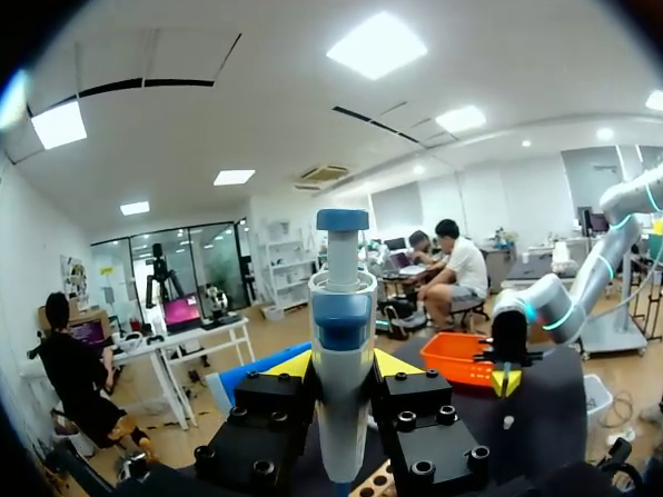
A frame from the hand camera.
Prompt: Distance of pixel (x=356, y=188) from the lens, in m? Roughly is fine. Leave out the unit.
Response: 5.44

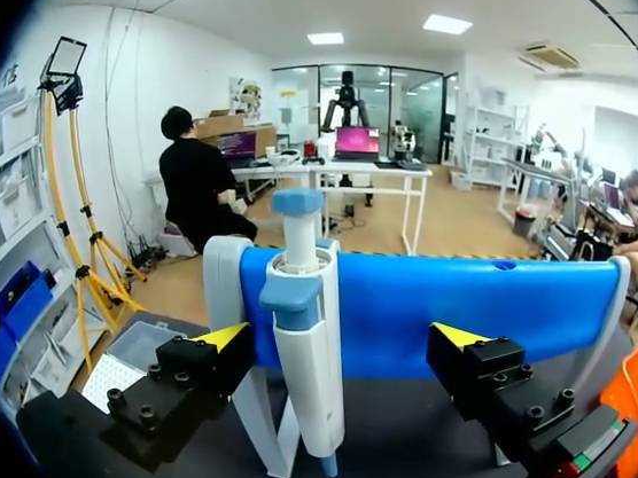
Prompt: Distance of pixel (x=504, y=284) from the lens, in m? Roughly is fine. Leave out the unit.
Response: 0.09

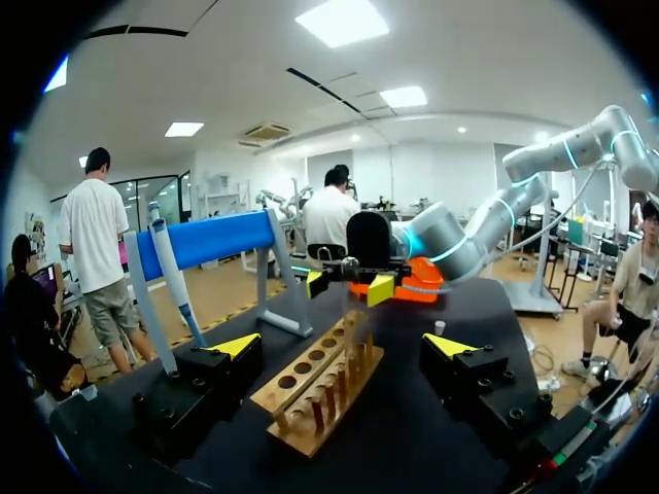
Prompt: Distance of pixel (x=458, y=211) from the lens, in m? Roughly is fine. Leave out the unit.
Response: 4.55

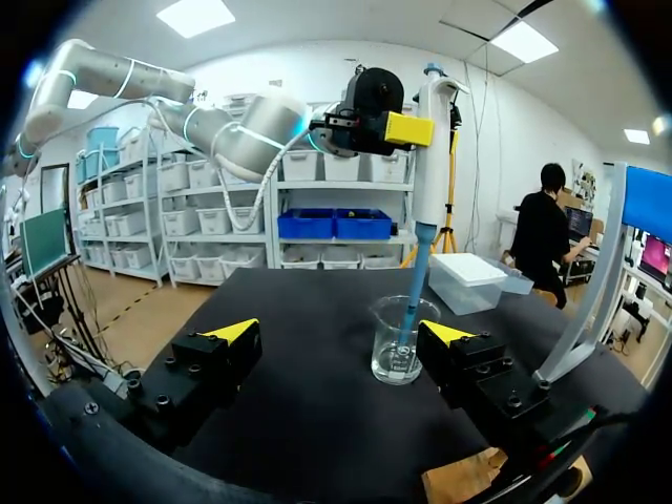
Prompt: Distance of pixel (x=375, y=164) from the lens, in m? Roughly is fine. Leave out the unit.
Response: 1.52

